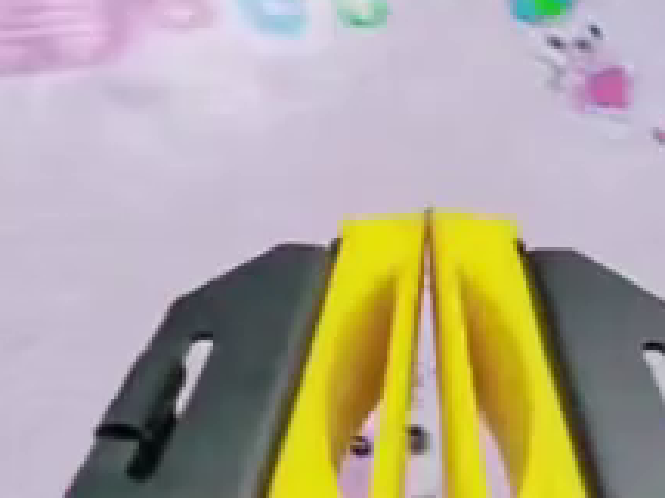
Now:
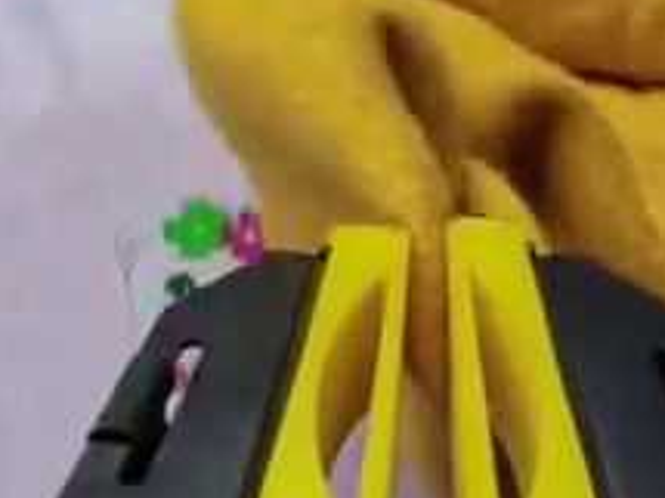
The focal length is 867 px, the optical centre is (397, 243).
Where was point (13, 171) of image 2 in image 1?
[163, 241]
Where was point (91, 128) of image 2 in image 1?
[254, 219]
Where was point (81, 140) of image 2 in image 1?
[242, 229]
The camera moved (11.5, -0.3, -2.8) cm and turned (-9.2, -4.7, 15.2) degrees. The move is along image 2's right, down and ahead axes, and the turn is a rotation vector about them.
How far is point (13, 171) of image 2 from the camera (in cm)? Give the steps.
Match in image 1: (163, 241)
Lens distortion: too large to triangulate
Depth ≈ 41.3 cm
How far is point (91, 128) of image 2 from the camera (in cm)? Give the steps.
Match in image 1: (254, 219)
Lens distortion: too large to triangulate
Depth ≈ 43.2 cm
